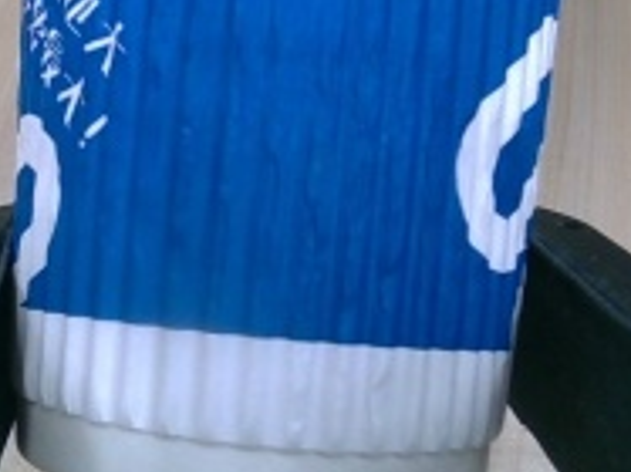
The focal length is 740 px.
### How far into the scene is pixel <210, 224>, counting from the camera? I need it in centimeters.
~6.0 centimeters

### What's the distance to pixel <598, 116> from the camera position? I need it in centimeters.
~21.7 centimeters

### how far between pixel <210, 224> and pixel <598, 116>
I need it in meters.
~0.181 meters

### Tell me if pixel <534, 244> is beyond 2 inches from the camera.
yes

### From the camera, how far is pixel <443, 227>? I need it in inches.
~2.6 inches

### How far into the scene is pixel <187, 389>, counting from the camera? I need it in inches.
~2.4 inches

